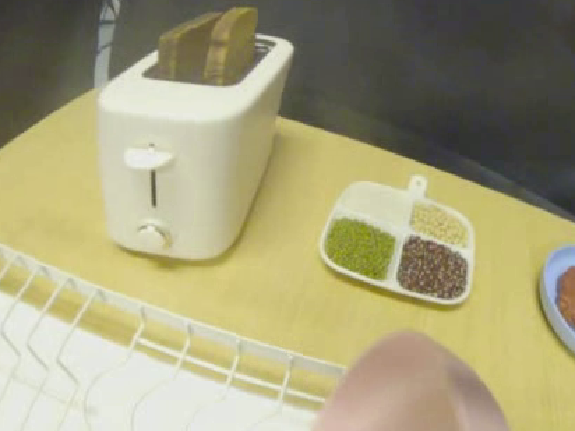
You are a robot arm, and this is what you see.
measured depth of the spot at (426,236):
18.4 inches
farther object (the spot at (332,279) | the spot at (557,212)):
the spot at (557,212)
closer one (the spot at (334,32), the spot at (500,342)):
the spot at (500,342)
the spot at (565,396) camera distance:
12.7 inches
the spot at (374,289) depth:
16.3 inches
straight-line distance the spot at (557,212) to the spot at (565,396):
17.5 inches
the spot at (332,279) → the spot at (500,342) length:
6.8 inches
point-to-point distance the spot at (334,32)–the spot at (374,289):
18.9 inches
